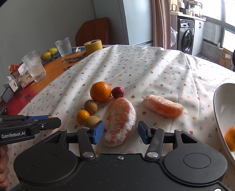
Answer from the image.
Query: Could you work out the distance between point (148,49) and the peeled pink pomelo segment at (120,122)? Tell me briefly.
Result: Best guess: 35.7 centimetres.
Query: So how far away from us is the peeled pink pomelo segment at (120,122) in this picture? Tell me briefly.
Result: Close to 16.2 centimetres.
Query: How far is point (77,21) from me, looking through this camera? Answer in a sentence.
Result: The depth is 95.2 centimetres.
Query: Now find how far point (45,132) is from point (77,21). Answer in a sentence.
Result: I get 126.5 centimetres.
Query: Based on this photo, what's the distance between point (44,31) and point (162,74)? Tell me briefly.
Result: Roughly 122.9 centimetres in a straight line.
